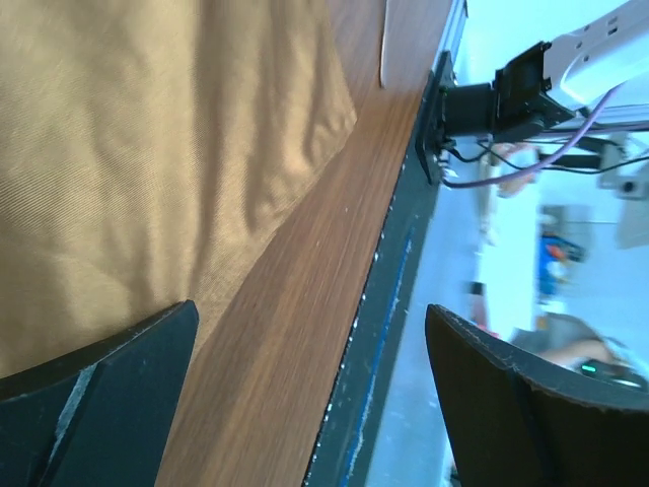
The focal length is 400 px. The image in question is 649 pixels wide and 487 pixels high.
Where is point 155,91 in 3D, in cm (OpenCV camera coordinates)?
(-6.4, -5.7, 14.4)

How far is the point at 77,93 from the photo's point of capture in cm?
12.0

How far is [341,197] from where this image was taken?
0.288 metres

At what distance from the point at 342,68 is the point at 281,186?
0.117 metres

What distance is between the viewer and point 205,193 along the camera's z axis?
0.168 meters

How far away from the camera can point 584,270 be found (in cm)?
265.3

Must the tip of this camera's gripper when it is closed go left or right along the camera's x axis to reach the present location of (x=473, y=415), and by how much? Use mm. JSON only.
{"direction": "right", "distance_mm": 45}

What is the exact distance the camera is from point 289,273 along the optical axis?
23.1 centimetres

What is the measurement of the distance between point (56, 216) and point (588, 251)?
3229mm

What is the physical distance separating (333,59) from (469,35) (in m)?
0.564

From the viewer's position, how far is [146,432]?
0.107 meters

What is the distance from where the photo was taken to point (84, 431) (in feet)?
0.264

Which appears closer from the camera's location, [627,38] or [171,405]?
[171,405]

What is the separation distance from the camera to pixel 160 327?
116mm

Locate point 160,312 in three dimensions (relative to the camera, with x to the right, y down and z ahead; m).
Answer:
(-0.056, 0.022, 0.130)

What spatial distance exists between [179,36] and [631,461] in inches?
7.05

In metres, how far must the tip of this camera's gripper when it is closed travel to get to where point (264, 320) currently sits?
0.071

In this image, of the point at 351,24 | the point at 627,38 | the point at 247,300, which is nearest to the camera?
the point at 247,300

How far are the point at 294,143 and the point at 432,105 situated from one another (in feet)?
1.011

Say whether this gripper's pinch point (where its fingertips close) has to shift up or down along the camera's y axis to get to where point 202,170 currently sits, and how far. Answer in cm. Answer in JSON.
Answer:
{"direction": "up", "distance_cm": 5.6}

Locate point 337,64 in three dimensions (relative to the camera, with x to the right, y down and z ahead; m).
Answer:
(0.004, -0.125, 0.270)

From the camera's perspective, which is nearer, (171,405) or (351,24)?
(171,405)

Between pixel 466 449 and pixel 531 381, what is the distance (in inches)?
1.53

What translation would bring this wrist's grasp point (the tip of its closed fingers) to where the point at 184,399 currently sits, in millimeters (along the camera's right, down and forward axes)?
(-53, 39, 16)

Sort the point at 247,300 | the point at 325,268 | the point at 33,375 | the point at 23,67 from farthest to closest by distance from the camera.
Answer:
1. the point at 325,268
2. the point at 247,300
3. the point at 23,67
4. the point at 33,375

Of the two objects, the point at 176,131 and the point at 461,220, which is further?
the point at 461,220

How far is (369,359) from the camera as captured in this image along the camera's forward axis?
0.346m
